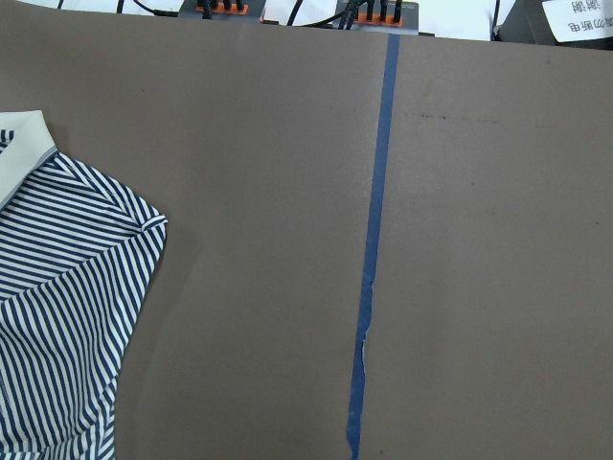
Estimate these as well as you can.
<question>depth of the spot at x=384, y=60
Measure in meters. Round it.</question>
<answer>0.39m</answer>
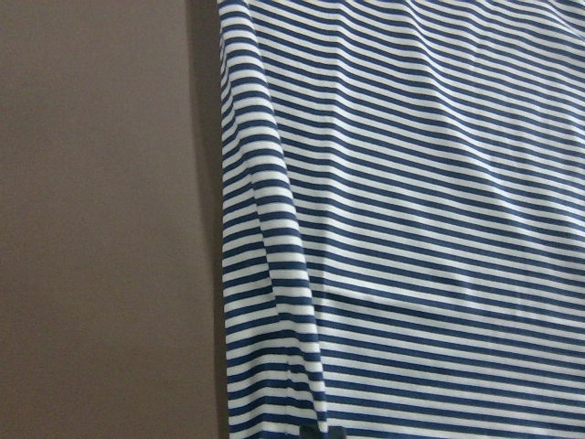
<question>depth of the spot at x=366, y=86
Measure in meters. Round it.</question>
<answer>0.22m</answer>
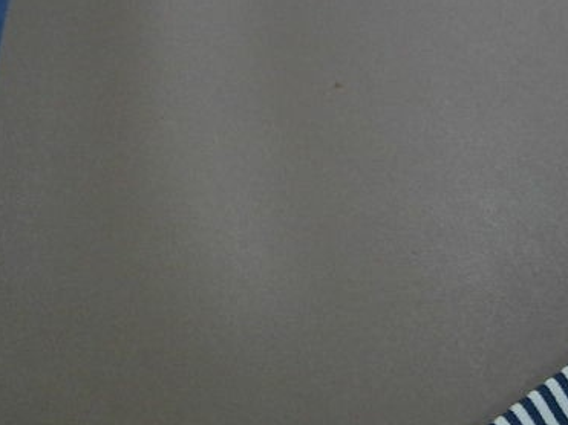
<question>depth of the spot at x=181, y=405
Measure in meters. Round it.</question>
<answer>0.18m</answer>
